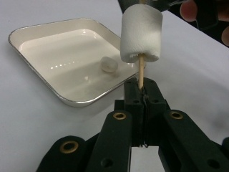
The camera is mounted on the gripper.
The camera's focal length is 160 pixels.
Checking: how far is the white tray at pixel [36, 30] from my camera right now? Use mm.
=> 234 mm
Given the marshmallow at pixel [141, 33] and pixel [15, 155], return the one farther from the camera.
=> Pixel [15, 155]
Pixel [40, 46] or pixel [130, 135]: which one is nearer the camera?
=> Pixel [130, 135]
